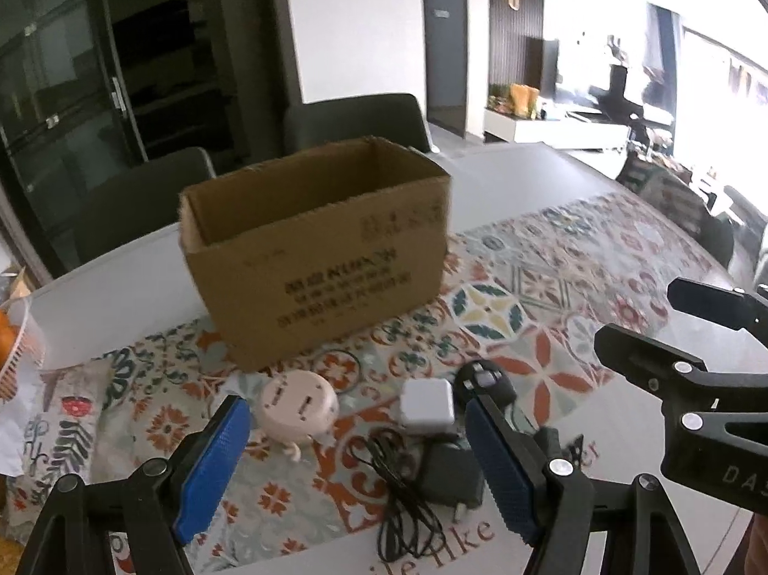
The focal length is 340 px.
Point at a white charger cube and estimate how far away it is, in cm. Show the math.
Position in the image: (426, 400)
Edge pixels: (399, 406), (453, 406)
Apparent size = 453 − 399 = 54 px
True size ≈ 4.4 cm
Distance from the camera = focal length × true size ÷ apparent size = 340 × 4.4 ÷ 54 = 27.7 cm
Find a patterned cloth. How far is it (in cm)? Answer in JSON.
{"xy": [530, 286], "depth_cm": 38.3}
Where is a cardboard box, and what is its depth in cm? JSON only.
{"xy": [304, 249], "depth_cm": 25.2}
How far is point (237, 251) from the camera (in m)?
0.230
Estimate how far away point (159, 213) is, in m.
0.581
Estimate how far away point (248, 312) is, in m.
0.270
